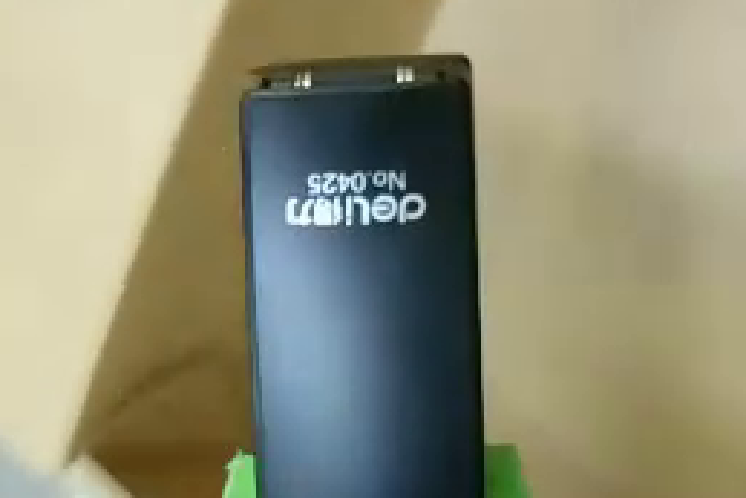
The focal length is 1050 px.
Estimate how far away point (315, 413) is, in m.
0.130
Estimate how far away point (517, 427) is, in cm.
28.8
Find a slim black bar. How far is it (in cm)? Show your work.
Location: (355, 145)
Opposite edges: (261, 480), (483, 471)
Span in the image = √((483 - 261)² + (480 - 471)²) = 222 px
Actual span ≈ 2.8 cm
Distance from the camera = focal length × actual span / span in the image = 1050 × 2.8 / 222 = 13.2 cm
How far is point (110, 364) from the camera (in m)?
0.276
